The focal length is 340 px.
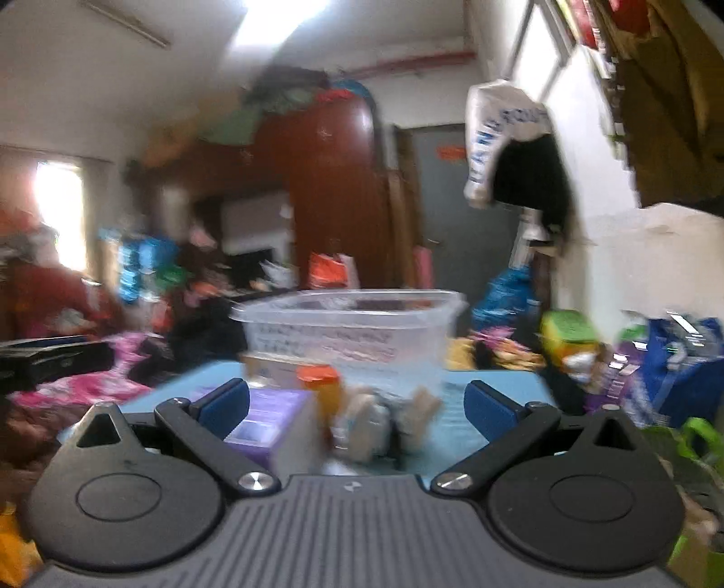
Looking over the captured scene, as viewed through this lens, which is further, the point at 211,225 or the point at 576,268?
the point at 211,225

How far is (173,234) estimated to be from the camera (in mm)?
3040

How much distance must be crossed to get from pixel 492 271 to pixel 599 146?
6.087 feet

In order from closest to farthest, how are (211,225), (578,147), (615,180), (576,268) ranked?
(615,180), (578,147), (576,268), (211,225)

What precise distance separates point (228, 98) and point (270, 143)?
0.852 metres

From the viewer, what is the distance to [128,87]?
235.1 centimetres

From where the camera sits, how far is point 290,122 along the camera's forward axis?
255.5 cm

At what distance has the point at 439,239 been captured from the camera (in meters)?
2.675

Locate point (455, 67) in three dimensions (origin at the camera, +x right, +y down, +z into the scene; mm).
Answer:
(933, -2282, 2586)

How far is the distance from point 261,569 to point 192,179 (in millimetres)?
3536

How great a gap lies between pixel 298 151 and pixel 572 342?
2454 millimetres

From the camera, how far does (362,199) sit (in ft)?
8.229

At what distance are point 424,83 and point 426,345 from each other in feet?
10.617

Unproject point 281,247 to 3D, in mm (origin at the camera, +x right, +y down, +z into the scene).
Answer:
(-747, -534, 3168)

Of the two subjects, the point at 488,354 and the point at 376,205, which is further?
the point at 376,205

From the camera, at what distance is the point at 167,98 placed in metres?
2.801

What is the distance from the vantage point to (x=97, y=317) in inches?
101.63

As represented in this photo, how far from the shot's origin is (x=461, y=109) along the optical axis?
104.34 inches

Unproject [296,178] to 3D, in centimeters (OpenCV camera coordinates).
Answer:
(-51.9, -102.4, 261.8)

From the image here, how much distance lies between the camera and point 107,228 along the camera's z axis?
2.907 m

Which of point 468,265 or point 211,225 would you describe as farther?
point 211,225

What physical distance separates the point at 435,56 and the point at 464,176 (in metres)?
1.290

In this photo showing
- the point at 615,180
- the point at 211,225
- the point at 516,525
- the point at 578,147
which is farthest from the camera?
the point at 211,225
